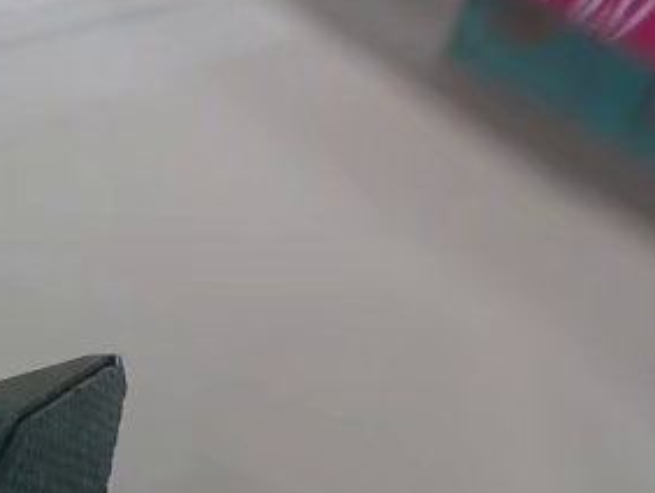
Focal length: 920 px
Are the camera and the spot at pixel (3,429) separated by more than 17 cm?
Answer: No
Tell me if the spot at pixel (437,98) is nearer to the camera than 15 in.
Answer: Yes
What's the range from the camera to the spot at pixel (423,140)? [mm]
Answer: 249 mm
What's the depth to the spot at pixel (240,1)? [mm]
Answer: 288 mm
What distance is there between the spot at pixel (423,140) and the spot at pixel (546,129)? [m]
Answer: 0.044 m
